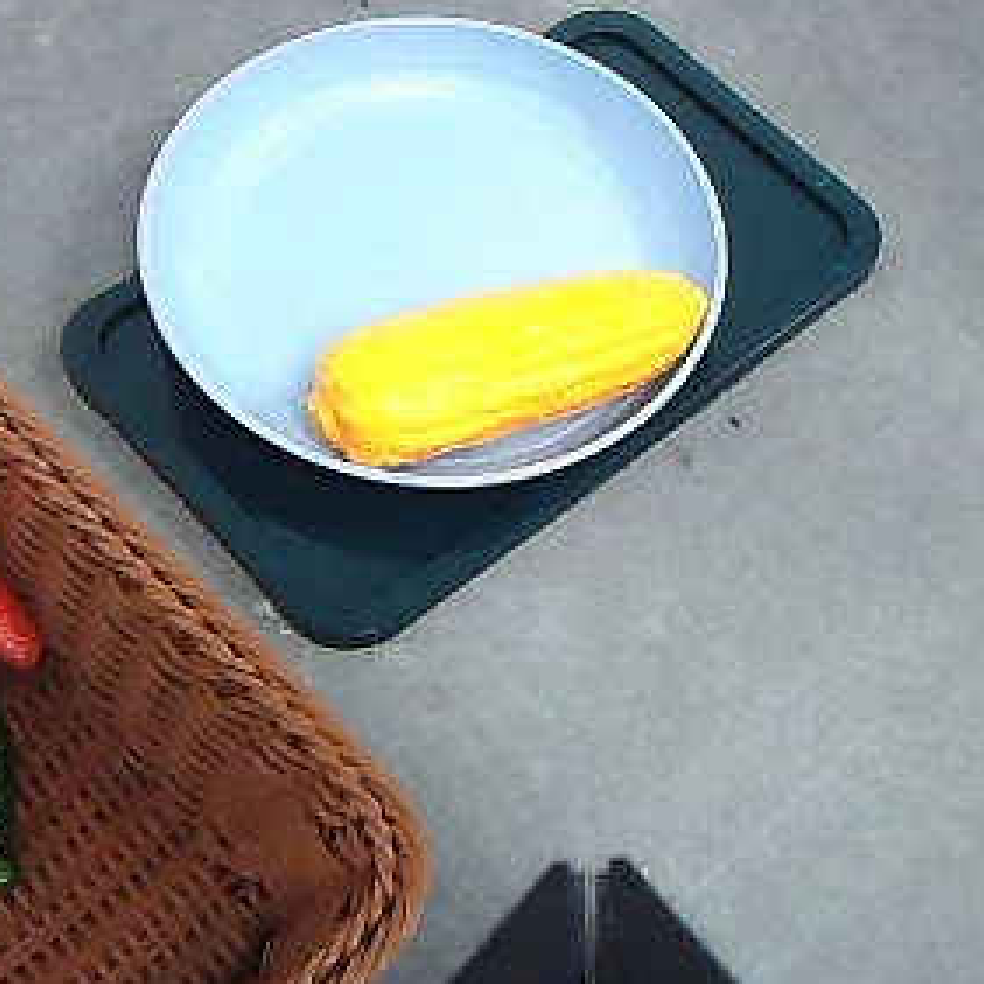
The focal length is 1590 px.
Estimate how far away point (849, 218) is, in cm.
60.4
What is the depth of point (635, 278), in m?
0.550
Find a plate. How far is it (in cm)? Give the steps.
Position in the image: (376, 169)
Endpoints: (138, 252), (726, 252)
Size in pixels = 726 - 138 = 588 px
Actual size ≈ 20.7 cm
Distance = focal length * actual size / size in pixels = 1590 * 20.7 / 588 = 56.0 cm
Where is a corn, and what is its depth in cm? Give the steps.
Position in the image: (439, 379)
Endpoints: (314, 414), (705, 305)
Size in pixels = sqrt((705 - 314)^2 + (414 - 305)^2) = 406 px
Actual size ≈ 13.9 cm
Distance = focal length * actual size / size in pixels = 1590 * 13.9 / 406 = 54.4 cm
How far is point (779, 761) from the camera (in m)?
0.495
